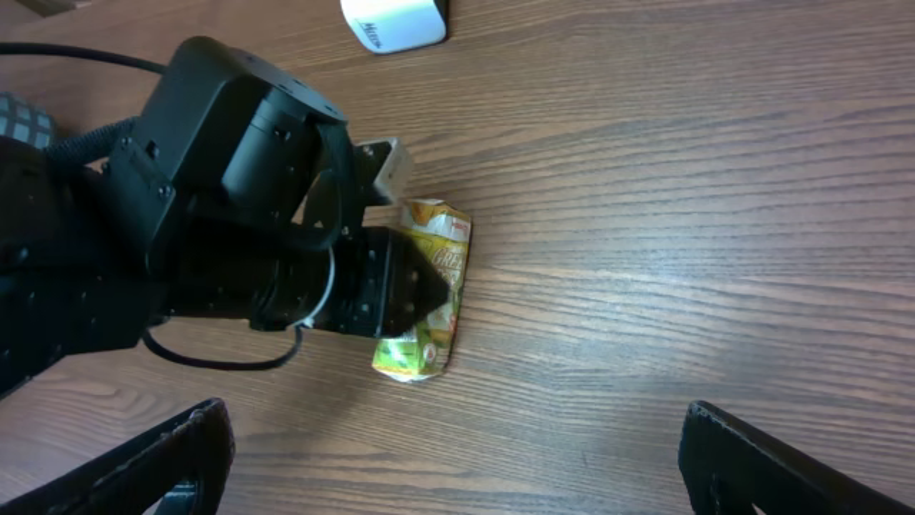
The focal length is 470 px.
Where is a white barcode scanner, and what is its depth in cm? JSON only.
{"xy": [395, 26], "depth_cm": 42.8}
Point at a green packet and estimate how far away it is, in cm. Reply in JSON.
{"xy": [411, 355], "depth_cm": 34.1}
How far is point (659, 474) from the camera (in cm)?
31.3
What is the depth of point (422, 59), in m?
0.451
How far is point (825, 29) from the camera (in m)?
0.324
